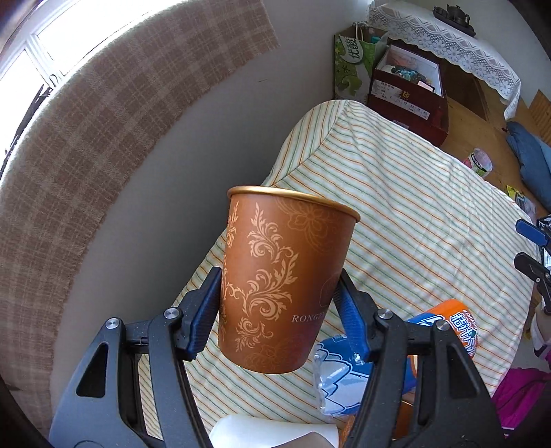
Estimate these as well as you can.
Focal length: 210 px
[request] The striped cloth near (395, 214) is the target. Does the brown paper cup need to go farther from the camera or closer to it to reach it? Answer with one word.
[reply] farther
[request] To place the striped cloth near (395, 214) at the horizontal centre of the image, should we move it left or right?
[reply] left
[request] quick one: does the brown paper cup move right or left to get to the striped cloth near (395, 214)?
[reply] right
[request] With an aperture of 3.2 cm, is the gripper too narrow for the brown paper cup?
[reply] yes
